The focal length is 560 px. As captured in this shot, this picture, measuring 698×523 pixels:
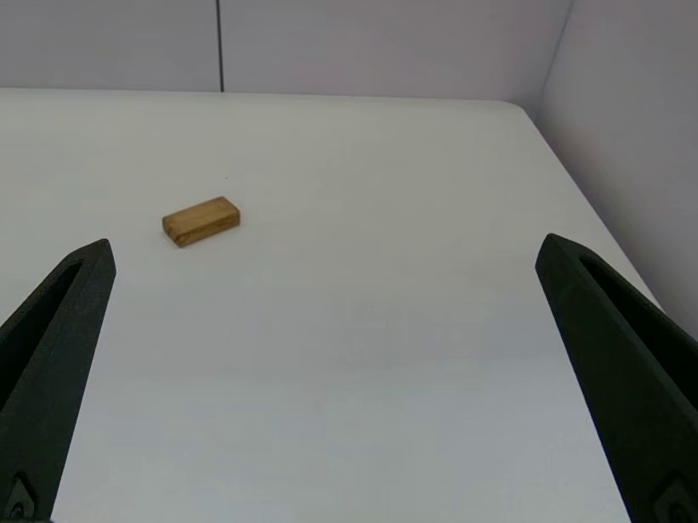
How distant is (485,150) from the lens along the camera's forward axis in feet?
2.228

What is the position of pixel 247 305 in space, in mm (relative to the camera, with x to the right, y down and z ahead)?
(-80, 35, 430)

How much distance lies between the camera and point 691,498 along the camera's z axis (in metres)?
0.086

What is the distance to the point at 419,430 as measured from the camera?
373 mm

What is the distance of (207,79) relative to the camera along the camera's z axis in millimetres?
679

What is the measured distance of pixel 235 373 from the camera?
0.379 meters

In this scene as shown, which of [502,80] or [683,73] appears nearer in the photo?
[683,73]

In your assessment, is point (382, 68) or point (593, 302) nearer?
point (593, 302)

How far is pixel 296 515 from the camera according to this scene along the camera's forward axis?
31.1cm

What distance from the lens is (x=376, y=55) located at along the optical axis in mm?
698

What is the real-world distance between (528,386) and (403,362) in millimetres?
91

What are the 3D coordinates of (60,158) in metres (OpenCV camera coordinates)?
(-0.308, -0.114, 0.544)

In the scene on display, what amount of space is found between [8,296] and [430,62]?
1.838 feet

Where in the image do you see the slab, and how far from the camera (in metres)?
[201,221], 0.475 metres

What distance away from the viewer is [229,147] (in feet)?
1.986

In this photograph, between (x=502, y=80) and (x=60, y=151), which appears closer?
(x=60, y=151)

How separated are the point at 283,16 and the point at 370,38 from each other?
108mm

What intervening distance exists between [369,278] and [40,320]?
394 millimetres
